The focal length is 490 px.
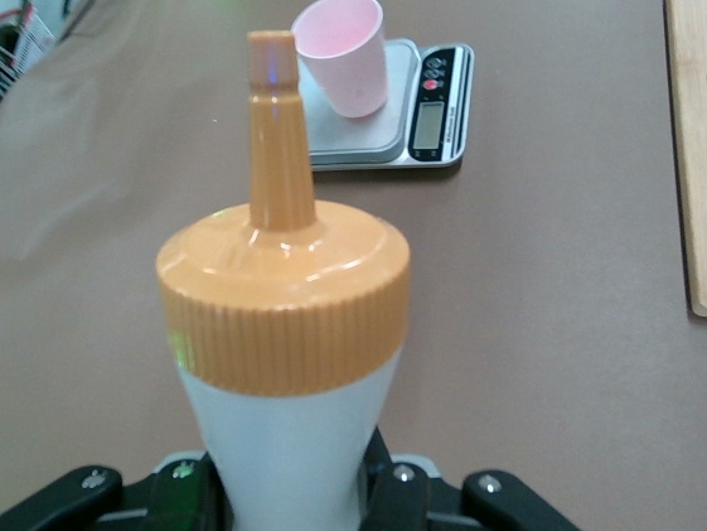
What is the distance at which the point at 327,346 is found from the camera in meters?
0.088

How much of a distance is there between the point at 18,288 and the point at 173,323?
0.567 metres

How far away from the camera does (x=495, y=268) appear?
390 millimetres

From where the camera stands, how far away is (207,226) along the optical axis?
10.5 centimetres

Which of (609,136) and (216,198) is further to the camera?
(216,198)

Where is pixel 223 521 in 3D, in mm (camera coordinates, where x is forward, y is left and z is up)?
(122, 33, -64)

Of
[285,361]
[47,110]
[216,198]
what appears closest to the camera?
[285,361]

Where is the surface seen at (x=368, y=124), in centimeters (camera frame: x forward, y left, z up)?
(44.5, -1.4, 13.0)

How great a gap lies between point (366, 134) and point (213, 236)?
36.1 centimetres

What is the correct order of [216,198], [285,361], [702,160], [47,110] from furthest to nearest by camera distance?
[47,110] > [216,198] > [702,160] > [285,361]

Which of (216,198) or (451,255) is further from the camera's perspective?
(216,198)

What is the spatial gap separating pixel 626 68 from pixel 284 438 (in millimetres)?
475

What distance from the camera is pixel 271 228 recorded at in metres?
0.098

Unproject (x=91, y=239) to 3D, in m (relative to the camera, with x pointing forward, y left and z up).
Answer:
(0.541, 0.297, 0.030)

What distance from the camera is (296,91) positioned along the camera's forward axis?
0.089 metres

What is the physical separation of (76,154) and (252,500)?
0.640 m

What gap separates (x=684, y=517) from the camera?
11.43 inches

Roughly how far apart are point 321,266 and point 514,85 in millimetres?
440

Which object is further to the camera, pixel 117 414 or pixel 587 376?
pixel 117 414

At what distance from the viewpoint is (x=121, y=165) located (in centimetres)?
58.2

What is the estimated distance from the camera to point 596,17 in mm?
473

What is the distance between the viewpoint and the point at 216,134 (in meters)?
0.557

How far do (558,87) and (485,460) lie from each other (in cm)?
33.3
